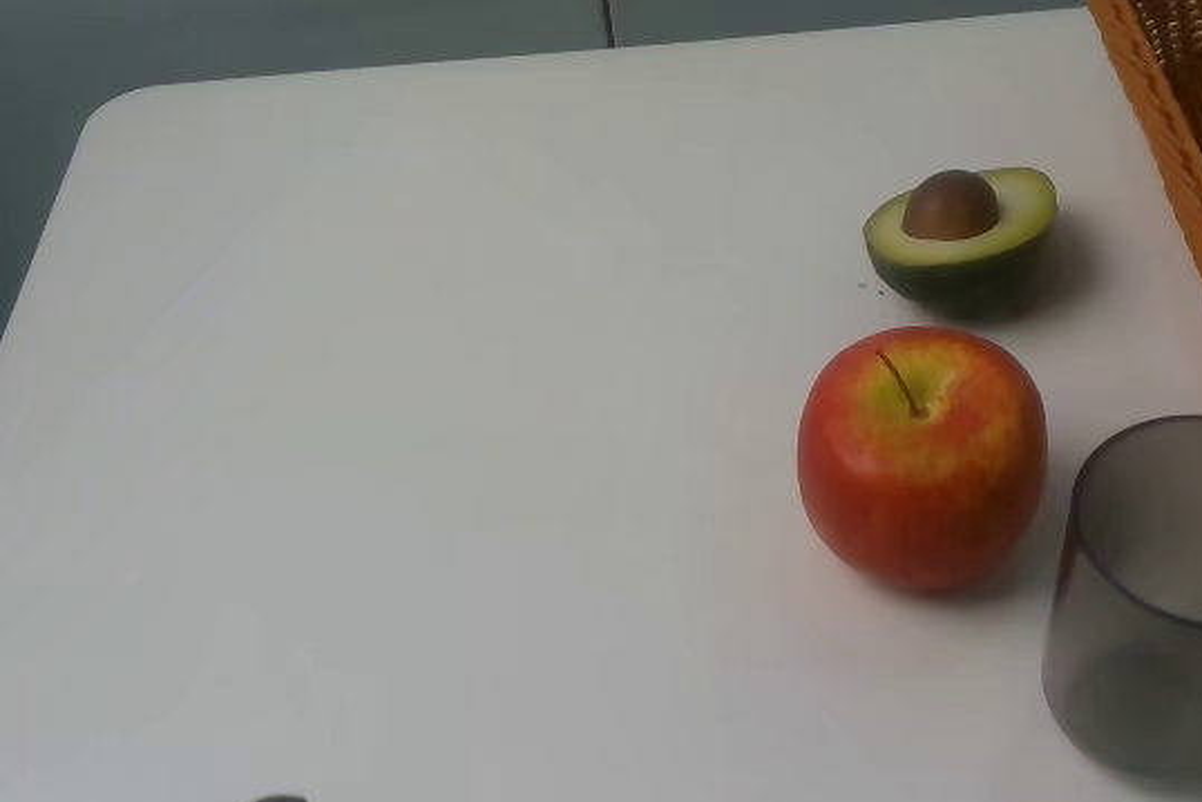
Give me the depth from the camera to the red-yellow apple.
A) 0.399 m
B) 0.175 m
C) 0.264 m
A) 0.399 m

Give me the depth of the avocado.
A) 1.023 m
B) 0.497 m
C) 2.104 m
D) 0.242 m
B) 0.497 m

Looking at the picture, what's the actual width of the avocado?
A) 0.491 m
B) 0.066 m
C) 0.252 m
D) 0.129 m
B) 0.066 m

